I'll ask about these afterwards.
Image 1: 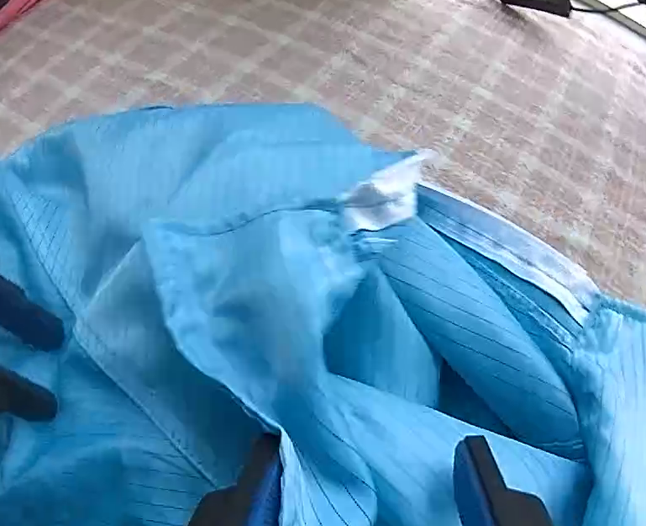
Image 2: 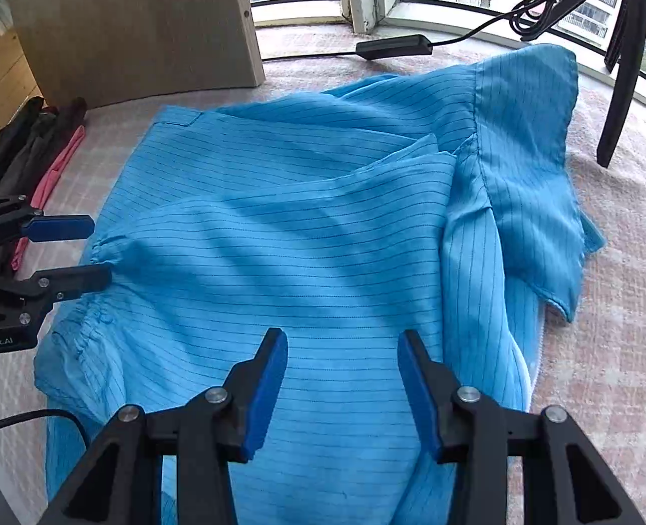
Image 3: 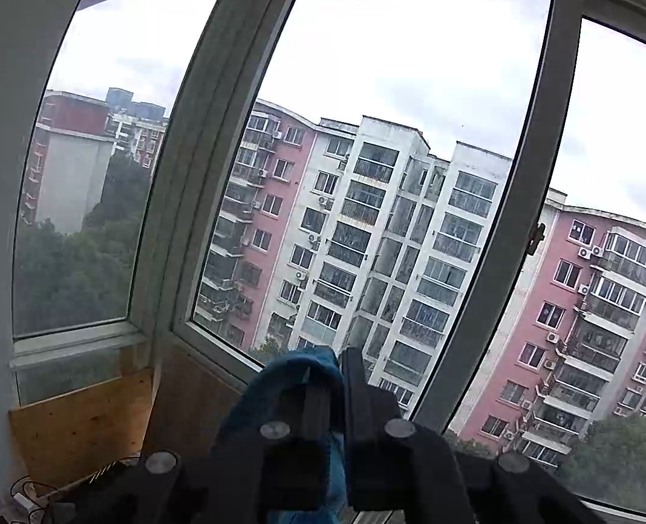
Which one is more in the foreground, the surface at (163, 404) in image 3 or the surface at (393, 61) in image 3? surface at (393, 61) in image 3
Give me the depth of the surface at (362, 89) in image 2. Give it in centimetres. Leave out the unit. 18.3
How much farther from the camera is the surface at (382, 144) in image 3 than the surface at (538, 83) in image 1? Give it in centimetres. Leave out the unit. 35.5
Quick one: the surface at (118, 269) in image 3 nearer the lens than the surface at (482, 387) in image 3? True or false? false
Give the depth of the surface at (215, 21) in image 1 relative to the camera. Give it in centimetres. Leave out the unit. 37.3
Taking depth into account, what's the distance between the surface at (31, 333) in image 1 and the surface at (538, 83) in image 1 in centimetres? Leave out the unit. 36.8
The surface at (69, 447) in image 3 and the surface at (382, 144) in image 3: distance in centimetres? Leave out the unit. 102.5
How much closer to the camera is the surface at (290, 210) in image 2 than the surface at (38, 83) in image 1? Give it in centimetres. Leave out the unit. 17.0
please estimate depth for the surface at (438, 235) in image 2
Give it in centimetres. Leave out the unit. 13.1
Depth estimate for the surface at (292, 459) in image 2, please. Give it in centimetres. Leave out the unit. 12.3
